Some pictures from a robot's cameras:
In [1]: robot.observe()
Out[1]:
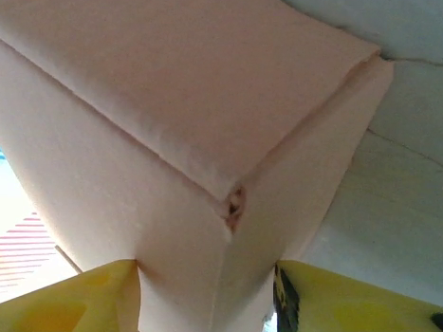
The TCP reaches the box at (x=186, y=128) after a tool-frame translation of 0.3 centimetres to the left, 5.2 centimetres up and 2.2 centimetres back.
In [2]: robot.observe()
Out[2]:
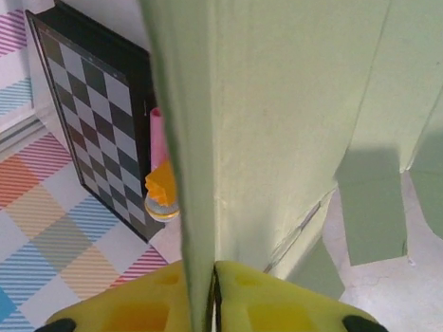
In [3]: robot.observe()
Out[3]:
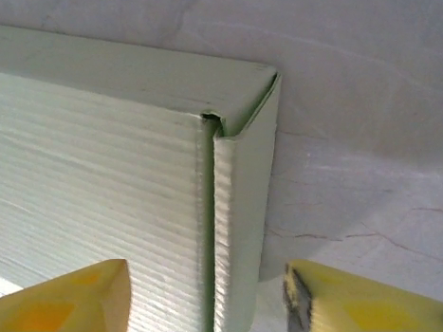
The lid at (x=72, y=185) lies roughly 4.5 centimetres from the fingertips.
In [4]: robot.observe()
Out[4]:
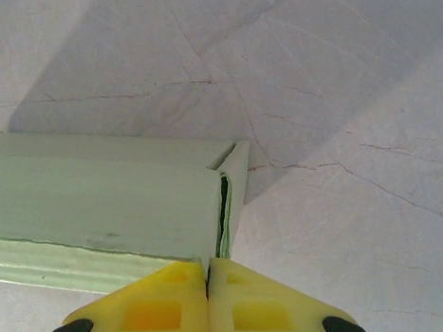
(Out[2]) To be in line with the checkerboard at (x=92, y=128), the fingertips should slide 14.9 centimetres to the left.
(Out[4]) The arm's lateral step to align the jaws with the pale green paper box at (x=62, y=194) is 4.3 centimetres to the left.
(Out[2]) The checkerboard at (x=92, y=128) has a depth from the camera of 50.3 centimetres.
